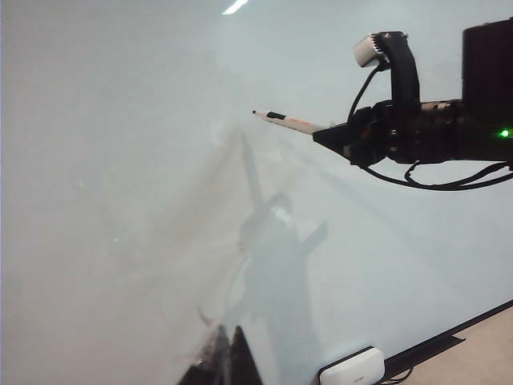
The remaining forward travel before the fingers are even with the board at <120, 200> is 35 cm.
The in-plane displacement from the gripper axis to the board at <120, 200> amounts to 18 cm left and 16 cm down.
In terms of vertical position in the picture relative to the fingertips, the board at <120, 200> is further up.
